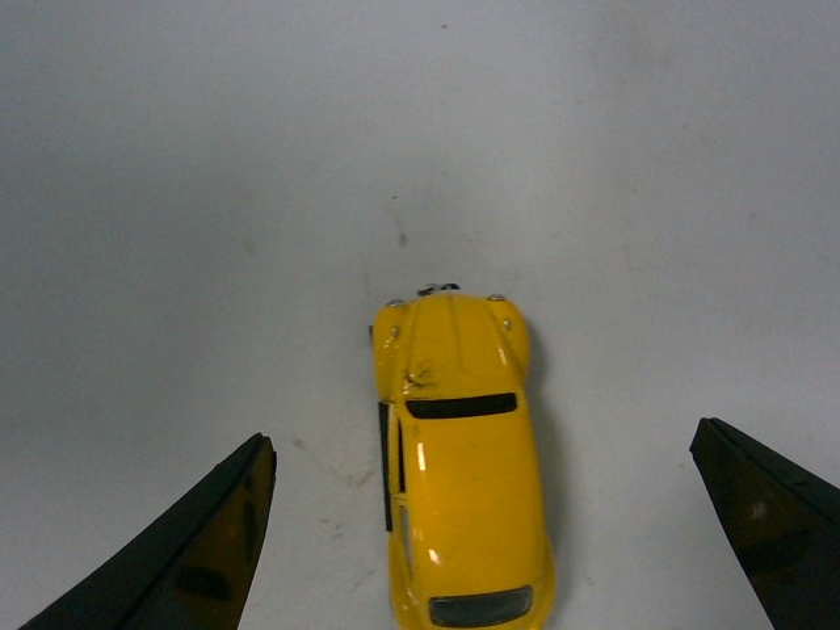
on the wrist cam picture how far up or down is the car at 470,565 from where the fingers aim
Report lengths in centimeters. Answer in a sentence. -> For the arm to point straight at the car at 470,565, its up/down shift in the gripper's own frame is 4cm down.
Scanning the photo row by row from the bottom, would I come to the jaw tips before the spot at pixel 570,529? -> No.
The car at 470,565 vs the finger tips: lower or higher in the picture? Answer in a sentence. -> The car at 470,565 is lower in the picture.
